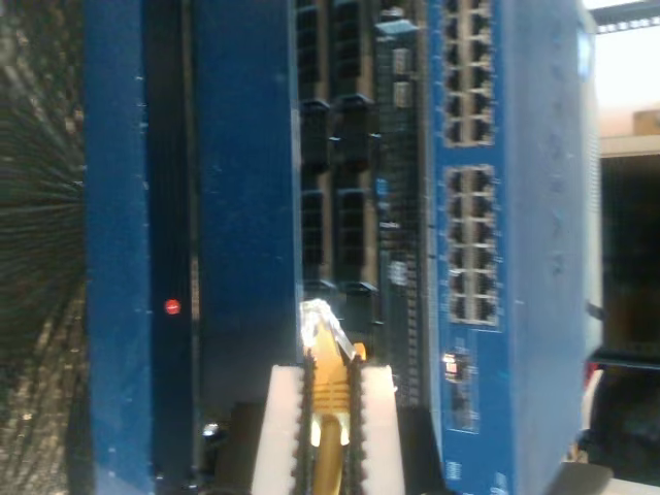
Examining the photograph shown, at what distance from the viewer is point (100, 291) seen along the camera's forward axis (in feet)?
1.408

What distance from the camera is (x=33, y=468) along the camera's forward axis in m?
0.332

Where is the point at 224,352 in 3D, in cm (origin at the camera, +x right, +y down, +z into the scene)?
(-8.1, 7.7, 45.0)

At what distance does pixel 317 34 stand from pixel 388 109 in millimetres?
66

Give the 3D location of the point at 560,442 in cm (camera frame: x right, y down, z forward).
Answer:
(15.4, 13.7, 43.8)

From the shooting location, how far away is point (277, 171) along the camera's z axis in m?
0.415

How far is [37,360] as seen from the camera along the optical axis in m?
0.341

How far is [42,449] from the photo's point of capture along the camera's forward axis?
0.337 metres

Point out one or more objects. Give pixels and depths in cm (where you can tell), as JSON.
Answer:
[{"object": "pale-yellow cable", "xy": [330, 397]}, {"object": "red light", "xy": [172, 306], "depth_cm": 45.8}, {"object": "clear plug", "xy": [321, 325]}, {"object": "blue switch", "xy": [516, 206], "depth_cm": 34.7}]

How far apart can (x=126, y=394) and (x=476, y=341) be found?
25.5 centimetres

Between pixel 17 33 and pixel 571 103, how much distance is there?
37.5cm

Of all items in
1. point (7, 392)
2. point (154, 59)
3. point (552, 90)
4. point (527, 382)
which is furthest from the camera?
point (154, 59)

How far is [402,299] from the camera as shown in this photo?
0.358 metres

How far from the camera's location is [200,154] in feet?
1.474

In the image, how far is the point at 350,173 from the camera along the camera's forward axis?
0.370 meters

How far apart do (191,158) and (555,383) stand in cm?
29.4

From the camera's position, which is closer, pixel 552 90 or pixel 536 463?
pixel 536 463

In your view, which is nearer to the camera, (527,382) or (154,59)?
(527,382)
